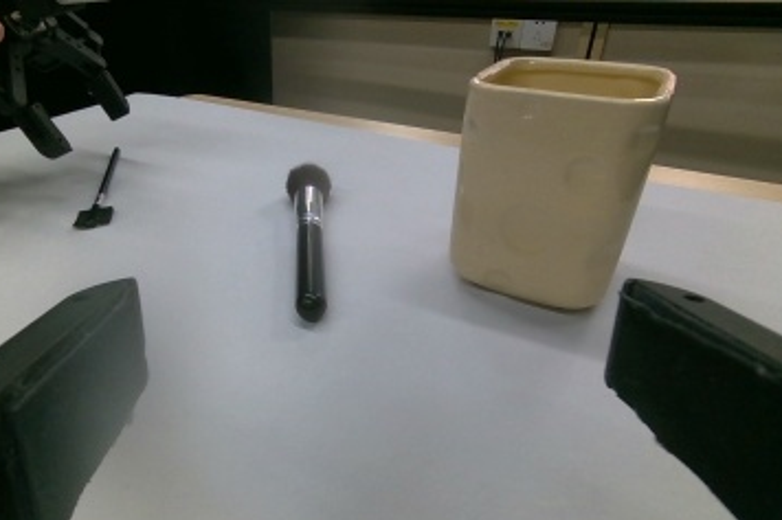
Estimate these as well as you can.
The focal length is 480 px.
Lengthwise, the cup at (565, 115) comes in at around 131 mm.
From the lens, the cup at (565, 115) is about 195 mm away.
